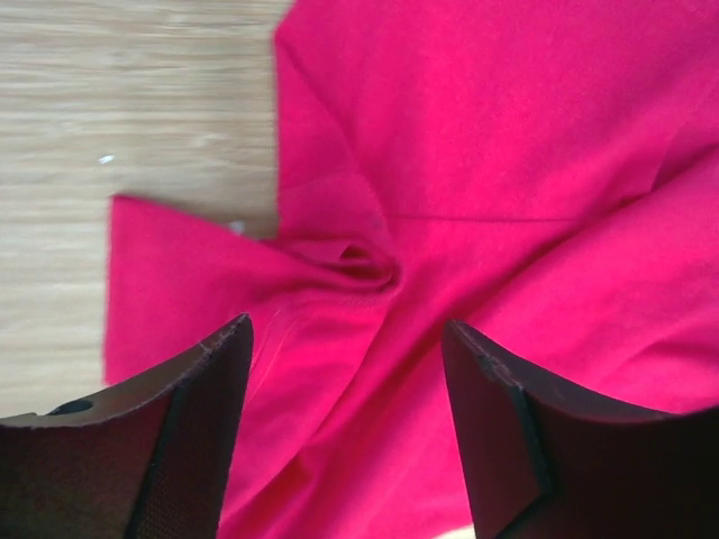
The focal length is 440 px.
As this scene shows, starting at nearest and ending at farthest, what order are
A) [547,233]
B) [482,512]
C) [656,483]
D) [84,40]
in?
1. [656,483]
2. [482,512]
3. [84,40]
4. [547,233]

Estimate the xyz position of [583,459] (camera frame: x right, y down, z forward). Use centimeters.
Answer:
(3.0, 2.5, 5.9)

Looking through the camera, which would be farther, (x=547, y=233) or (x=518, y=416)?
(x=547, y=233)

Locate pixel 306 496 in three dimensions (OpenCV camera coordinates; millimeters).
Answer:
(-25, 105, 205)

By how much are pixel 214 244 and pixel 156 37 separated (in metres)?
0.088

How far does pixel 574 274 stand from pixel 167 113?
0.202 m

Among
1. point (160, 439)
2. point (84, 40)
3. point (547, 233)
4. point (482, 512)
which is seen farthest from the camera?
point (547, 233)

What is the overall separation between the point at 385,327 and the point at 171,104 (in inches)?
5.39

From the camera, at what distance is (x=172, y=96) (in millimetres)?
186

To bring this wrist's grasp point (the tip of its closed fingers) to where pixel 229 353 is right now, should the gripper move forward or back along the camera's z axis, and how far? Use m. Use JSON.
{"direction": "back", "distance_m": 0.031}

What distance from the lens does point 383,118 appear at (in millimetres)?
197

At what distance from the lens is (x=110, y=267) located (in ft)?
0.666

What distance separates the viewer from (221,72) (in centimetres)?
18.5

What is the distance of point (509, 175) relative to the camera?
0.208m

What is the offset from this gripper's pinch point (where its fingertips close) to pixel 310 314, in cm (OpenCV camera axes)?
(-1.9, 0.1, 5.0)

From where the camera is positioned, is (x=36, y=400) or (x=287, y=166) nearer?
(x=287, y=166)

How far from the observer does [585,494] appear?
62mm

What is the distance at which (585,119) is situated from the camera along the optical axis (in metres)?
0.204

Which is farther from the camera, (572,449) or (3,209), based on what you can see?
(3,209)

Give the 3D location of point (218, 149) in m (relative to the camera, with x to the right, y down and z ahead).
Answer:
(-0.063, -0.054, 0.194)

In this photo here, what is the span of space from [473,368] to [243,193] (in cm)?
13.6

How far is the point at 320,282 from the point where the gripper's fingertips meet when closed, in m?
0.051

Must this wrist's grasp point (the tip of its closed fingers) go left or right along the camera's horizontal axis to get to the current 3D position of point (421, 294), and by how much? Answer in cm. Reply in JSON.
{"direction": "right", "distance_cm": 3.3}

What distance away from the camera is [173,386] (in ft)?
0.282

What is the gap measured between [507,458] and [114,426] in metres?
0.071

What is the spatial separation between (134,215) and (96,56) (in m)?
0.066

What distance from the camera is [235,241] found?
0.652 feet
